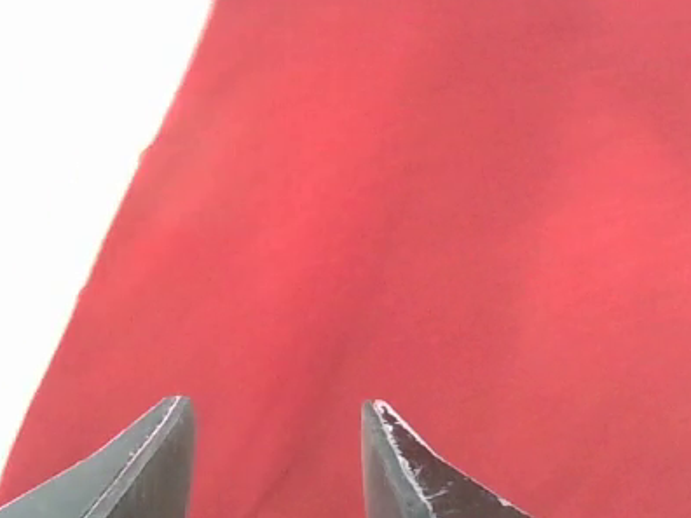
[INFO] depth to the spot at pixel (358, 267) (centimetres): 30.1
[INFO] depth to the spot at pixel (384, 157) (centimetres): 31.3
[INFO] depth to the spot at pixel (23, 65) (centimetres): 30.7
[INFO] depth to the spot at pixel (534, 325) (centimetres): 30.4
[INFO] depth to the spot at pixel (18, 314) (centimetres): 28.4
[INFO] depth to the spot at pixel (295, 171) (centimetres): 30.6
